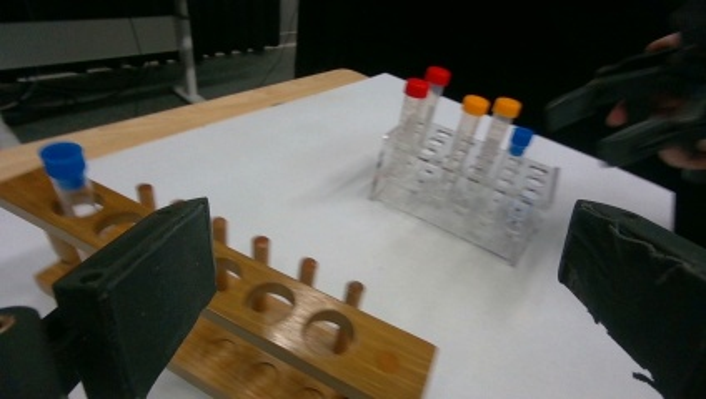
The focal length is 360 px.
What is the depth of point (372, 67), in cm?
137.5
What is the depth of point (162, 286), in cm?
6.7
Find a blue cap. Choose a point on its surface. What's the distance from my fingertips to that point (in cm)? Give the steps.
Where the fingertips would meet: pixel (383, 224), depth: about 11.4 cm
Blue cap: pixel (60, 153), depth: about 16.7 cm
Ahead = object depth - fingertip depth = 16.7 - 11.4 = 5.3 cm
Right of the fingertips: about -14.6 cm
Down from the fingertips: about -2.9 cm
Distance = sqrt(ahead^2 + right^2 + down^2) = sqrt(5.3^2 + (-14.6)^2 + (-2.9)^2) = 15.8 cm
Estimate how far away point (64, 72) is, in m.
1.796
